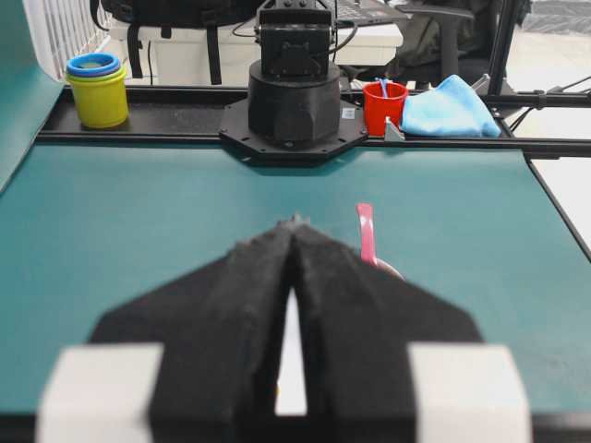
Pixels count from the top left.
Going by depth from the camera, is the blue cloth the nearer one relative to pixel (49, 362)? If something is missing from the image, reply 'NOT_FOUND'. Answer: No.
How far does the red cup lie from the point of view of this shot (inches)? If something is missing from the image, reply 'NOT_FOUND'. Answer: 31.3 inches.
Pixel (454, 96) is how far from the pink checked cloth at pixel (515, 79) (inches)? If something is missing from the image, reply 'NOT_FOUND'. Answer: NOT_FOUND
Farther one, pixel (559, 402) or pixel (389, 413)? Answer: Pixel (559, 402).
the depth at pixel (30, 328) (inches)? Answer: 18.7 inches.
